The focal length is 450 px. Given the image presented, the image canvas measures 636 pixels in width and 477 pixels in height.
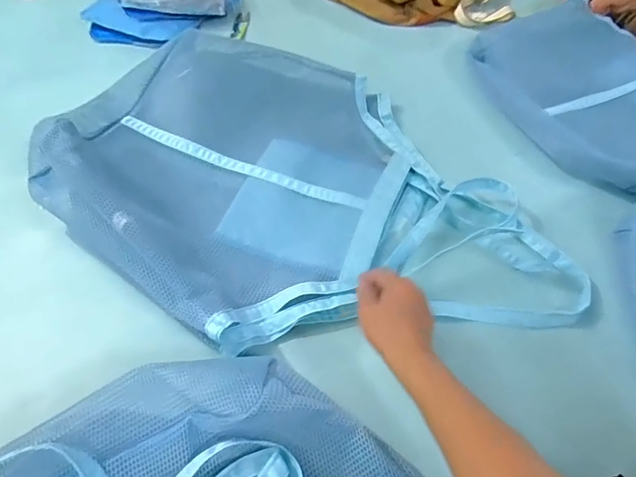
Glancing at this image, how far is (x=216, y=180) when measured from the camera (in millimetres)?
608

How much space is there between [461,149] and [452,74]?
13.6 cm

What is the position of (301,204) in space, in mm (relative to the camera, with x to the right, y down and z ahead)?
(-21, -45, 604)

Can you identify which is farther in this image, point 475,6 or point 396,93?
point 475,6

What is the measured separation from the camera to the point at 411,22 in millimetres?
882

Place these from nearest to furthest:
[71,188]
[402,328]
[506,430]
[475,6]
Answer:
1. [506,430]
2. [402,328]
3. [71,188]
4. [475,6]

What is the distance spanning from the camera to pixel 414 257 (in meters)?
0.568

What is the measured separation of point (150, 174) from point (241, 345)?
265 millimetres

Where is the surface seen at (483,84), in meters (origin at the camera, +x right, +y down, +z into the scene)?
(0.270, -0.250, 0.730)

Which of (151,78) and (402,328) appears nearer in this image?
(402,328)

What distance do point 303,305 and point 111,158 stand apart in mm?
324

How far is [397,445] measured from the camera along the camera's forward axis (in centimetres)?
45.5

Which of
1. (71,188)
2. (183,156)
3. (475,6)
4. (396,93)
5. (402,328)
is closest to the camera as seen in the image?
(402,328)

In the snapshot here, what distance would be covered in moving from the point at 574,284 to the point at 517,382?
145mm

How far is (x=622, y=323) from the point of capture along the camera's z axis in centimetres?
50.1

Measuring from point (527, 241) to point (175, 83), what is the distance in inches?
21.27

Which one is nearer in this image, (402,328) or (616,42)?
(402,328)

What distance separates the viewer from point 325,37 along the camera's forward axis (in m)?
0.866

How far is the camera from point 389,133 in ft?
2.220

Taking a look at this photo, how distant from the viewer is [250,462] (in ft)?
1.325

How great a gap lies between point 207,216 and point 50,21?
0.581 meters

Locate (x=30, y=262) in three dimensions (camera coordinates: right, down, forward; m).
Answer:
(-0.357, 0.029, 0.570)

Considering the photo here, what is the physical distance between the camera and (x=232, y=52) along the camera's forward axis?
2.279ft
